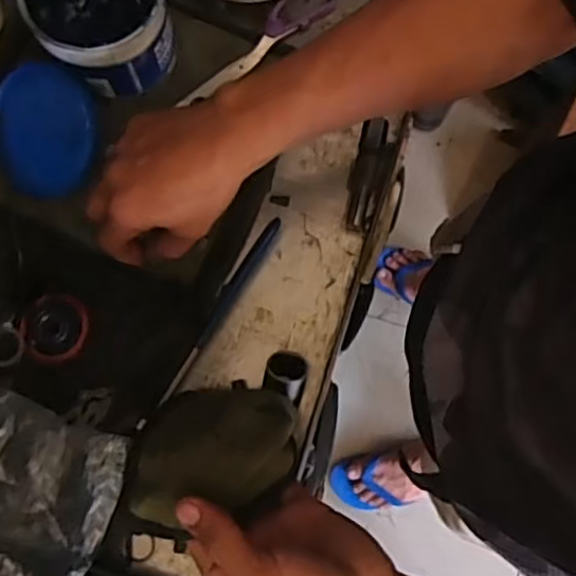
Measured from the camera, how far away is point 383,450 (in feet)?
4.358

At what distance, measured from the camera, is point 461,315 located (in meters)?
0.476

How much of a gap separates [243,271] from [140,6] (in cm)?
22.9

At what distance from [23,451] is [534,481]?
0.353 m

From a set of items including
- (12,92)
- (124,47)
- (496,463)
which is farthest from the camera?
(12,92)

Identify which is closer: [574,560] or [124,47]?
[574,560]

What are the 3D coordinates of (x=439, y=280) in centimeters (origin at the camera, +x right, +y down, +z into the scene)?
(11.8, -0.6, 51.2)

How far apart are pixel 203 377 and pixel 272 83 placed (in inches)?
9.26

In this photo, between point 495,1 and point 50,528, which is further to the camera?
point 50,528

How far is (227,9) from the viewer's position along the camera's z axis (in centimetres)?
56.5

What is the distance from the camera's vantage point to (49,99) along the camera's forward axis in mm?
534

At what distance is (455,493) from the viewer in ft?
1.547

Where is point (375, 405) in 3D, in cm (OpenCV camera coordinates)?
(17.0, 22.5, 130.1)

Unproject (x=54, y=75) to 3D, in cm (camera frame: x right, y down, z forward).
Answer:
(-18.4, -16.8, 53.1)

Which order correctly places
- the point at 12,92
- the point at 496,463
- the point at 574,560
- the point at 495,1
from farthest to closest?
the point at 12,92, the point at 496,463, the point at 574,560, the point at 495,1

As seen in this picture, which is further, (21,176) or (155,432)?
(21,176)

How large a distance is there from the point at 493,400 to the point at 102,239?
29.2 centimetres

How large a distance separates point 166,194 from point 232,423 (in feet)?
0.502

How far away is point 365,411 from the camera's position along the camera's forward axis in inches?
51.23

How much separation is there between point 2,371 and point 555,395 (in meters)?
0.397

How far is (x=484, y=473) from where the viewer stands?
0.446m

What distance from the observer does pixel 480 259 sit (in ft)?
1.541

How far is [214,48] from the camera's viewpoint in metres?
0.572
